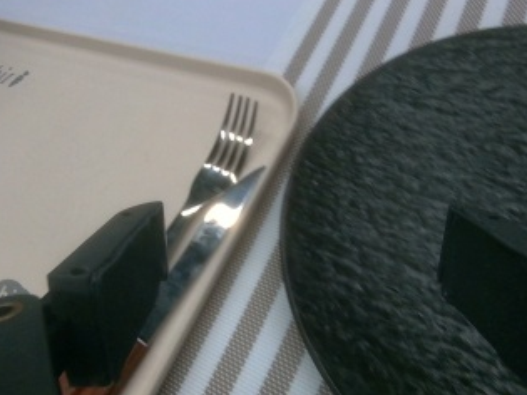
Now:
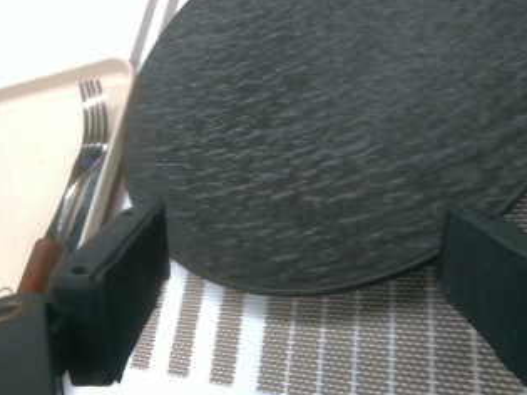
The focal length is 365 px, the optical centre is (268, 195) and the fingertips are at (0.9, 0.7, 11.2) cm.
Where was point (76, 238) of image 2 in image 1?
[180, 275]
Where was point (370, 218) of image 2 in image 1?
out of view
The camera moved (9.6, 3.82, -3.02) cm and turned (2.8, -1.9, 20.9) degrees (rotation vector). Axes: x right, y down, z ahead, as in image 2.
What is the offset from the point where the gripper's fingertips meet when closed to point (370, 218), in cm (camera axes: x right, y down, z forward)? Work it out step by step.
Same point in image 1: out of view, so can't triangulate
Depth ≈ 13.0 cm
Right of the camera = (x − centre x) × depth / focal length = (370 − 268) × 13.0 / 365 = 3.6 cm
Down from the camera = (y − centre y) × depth / focal length = (218 − 195) × 13.0 / 365 = 0.8 cm
From the fingertips = (right, down, depth) − fingertips = (3.6, 0.8, 13.0) − (0.9, 0.7, 11.2) = (2.7, 0.1, 1.8) cm
If I closed now, would that point be between the fingertips? no
